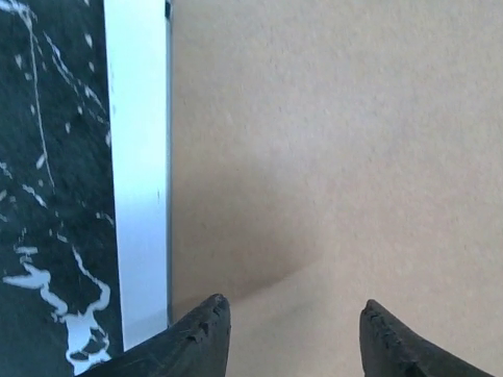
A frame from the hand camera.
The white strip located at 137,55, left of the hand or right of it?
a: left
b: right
a: left
